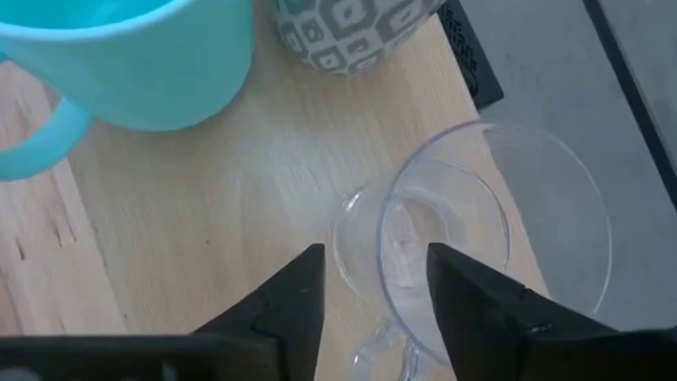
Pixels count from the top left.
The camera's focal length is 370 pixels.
From the viewpoint of this shot, is the low light-wood shelf at x=203, y=249 under 300 mm away? Yes
distance the cyan handled mug at x=124, y=44 and the low light-wood shelf at x=203, y=249 100 mm
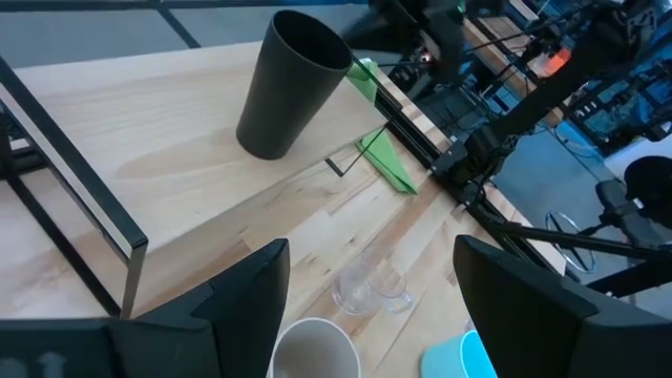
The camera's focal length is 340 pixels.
From the viewpoint of this shot, is point x=416, y=342 under 1300 mm away? Yes
distance the tumbler at x=292, y=84 and point x=224, y=292 238 mm
